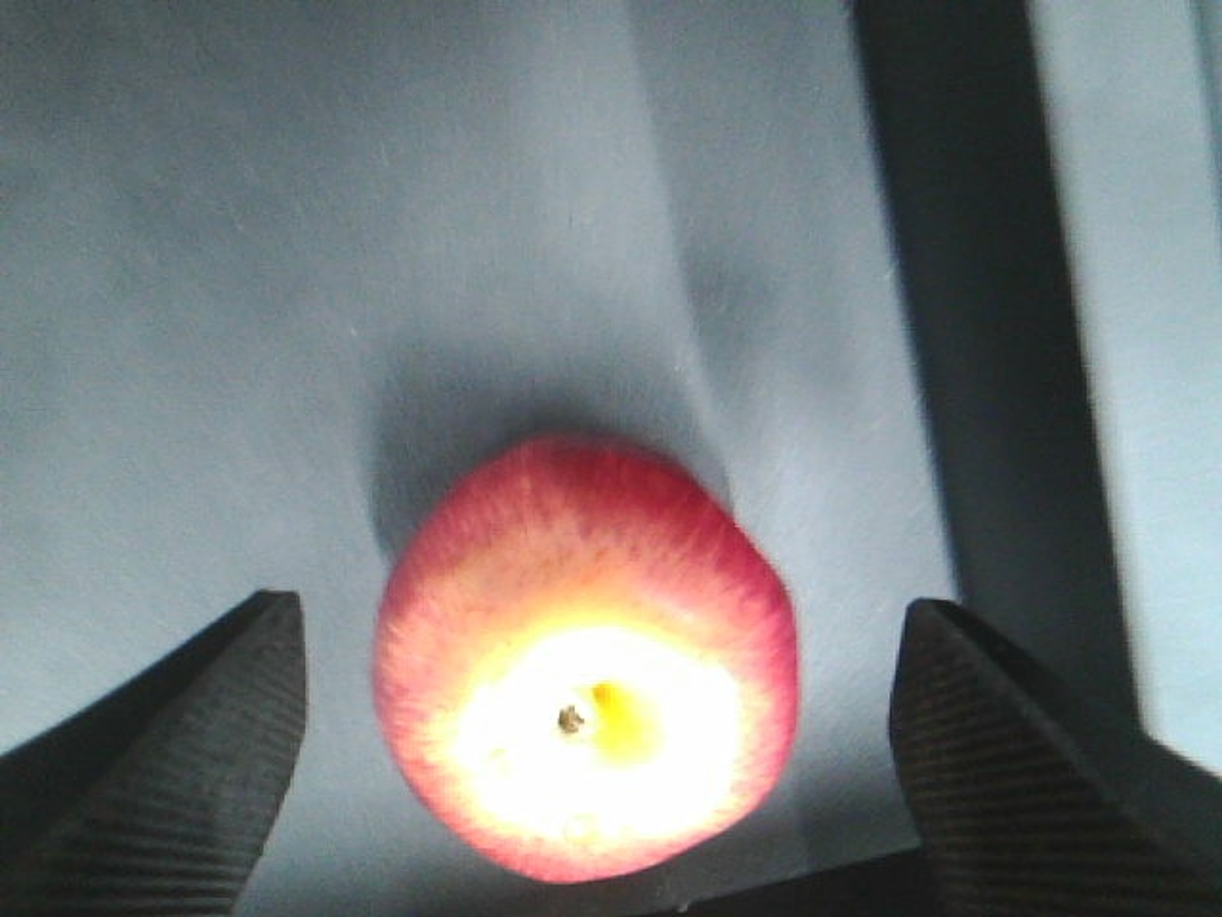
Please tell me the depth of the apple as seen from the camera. The apple sits about 5.5 inches away.
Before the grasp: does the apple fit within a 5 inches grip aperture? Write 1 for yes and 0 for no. 1
